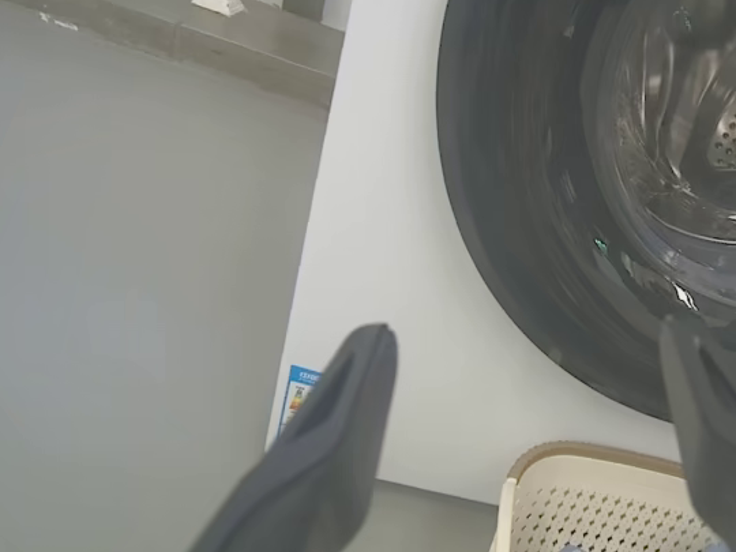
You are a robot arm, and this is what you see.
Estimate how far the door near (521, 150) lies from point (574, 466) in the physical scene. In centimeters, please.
30.3 centimeters

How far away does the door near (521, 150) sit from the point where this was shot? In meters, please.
It's roughly 0.411 meters from the lens.

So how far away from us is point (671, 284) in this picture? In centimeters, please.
45.8 centimeters, roughly.

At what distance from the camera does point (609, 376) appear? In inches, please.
18.7 inches, roughly.

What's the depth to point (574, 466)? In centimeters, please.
That's 56.6 centimeters.

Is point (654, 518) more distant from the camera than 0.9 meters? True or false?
false

